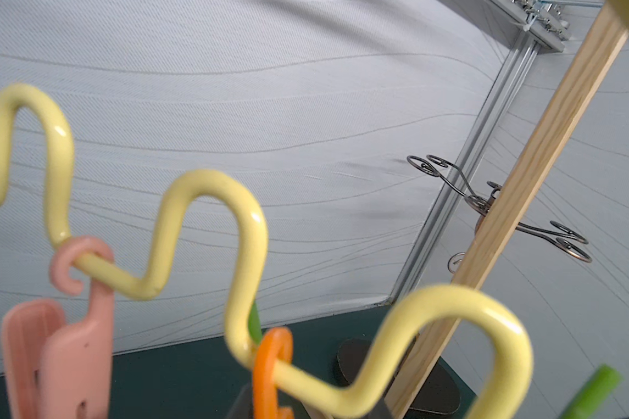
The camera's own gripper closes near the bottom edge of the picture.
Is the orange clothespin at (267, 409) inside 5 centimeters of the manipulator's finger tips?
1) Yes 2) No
1
